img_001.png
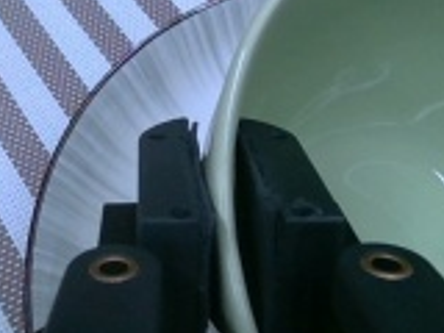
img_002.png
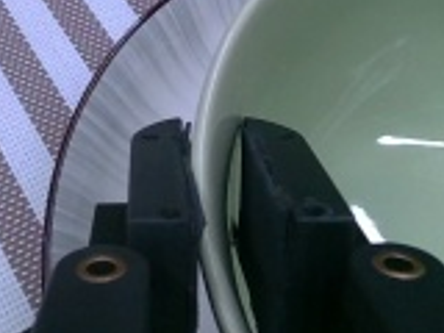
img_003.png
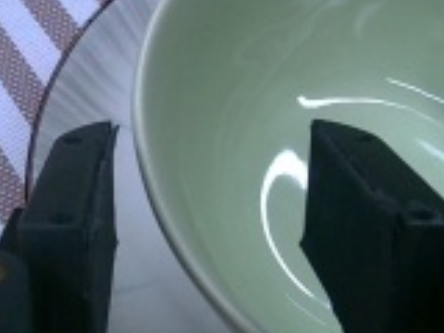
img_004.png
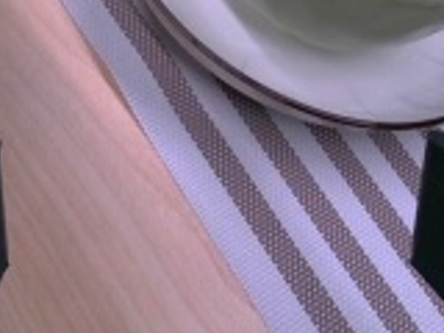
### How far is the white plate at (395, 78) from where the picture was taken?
Maybe 25.2 cm.

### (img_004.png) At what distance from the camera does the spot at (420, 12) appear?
19.1 cm.

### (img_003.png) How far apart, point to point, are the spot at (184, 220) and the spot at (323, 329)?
Somewhere around 8.2 cm.

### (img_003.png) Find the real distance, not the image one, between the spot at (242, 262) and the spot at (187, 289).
~1.7 cm

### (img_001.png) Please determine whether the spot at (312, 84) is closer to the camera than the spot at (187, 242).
No.

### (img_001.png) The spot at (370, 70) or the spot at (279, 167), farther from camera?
the spot at (370, 70)

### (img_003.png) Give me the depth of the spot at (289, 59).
About 17.0 cm.

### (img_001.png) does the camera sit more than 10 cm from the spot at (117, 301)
No.

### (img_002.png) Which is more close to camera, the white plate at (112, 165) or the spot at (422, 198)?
The white plate at (112, 165) is in front.

